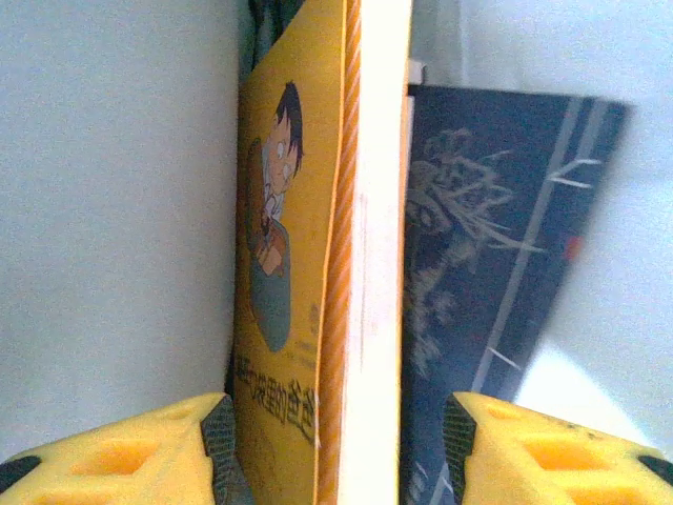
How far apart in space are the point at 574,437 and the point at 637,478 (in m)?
0.012

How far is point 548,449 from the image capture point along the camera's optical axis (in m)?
0.071

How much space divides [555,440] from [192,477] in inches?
2.45

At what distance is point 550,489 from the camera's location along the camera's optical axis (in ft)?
0.182

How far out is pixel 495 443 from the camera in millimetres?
67

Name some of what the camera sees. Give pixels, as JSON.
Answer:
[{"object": "dark book", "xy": [473, 264]}, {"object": "yellow book", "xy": [285, 317]}]

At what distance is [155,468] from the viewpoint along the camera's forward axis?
6.1 centimetres

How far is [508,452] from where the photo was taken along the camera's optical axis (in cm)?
6.4

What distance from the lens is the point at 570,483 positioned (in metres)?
0.057

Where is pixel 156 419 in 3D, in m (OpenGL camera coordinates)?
(-0.033, -0.030, -0.076)

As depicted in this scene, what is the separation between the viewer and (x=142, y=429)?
7.2 cm

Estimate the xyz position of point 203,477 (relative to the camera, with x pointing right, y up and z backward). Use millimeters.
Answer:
(-24, -40, -75)

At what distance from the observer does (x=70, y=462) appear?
0.062 m
